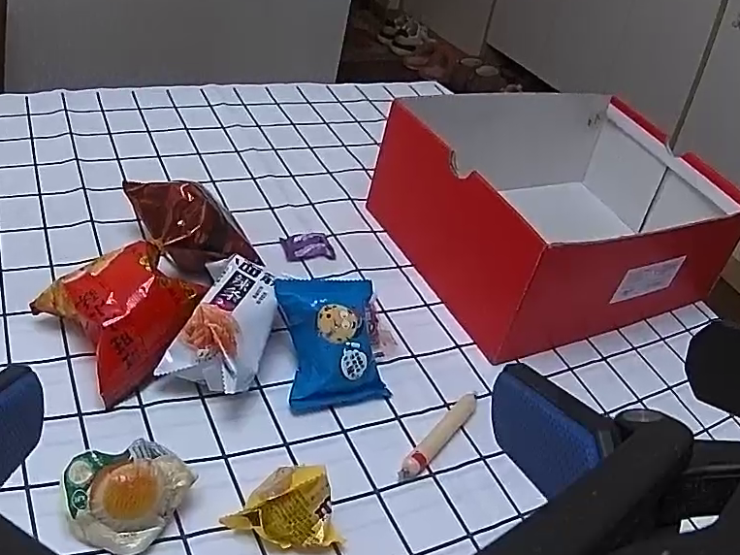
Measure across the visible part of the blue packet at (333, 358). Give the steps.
True size ~ 8.0 cm
Opposite edges: (323, 277), (340, 406)
Size in the image = sqrt((340 - 323)**2 + (406 - 277)**2) = 130 px
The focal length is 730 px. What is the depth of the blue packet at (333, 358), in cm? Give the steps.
Depth = focal length * true size / size in the image = 730 * 8.0 / 130 = 44.9 cm
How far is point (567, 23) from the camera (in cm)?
233.8
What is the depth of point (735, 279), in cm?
181.8
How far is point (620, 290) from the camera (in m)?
0.48
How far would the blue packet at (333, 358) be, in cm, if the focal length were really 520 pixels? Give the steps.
Depth = focal length * true size / size in the image = 520 * 8.0 / 130 = 32.0 cm
